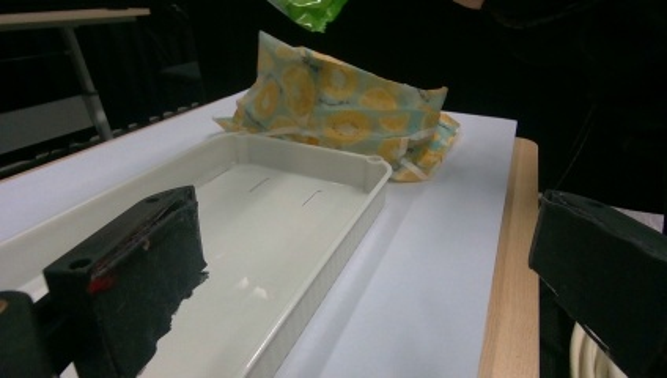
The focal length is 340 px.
1. the spot at 187,48 further from lens than the spot at 392,142
Answer yes or no.
yes
2. Give the 3D distance separating the spot at 423,191 and the spot at 507,186. Tell me briefly.
Roughly 3.6 inches.
3. Relative to the camera, is the spot at 430,126 farther off than the spot at 373,285? Answer yes or no.
yes
4. how much further is the spot at 423,191 than the spot at 343,268 from the cam
Tell me briefly.
3.8 inches behind.
5. depth of the spot at 507,186
Tell me briefly.
About 14.3 inches from the camera.
